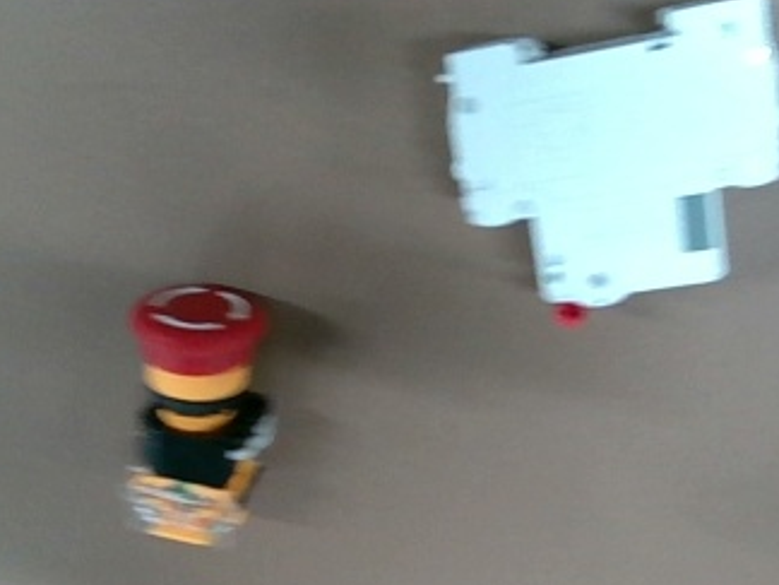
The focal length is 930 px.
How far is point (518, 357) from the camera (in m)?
0.284
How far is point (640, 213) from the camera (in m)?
0.228
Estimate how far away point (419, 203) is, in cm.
27.0
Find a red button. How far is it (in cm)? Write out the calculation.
Pixel: (198, 331)
Edges: (133, 329), (265, 329)
Size in pixels = 265 − 133 = 132 px
Actual size ≈ 3.8 cm
Depth = focal length × actual size ÷ size in pixels = 930 × 3.8 ÷ 132 = 26.8 cm
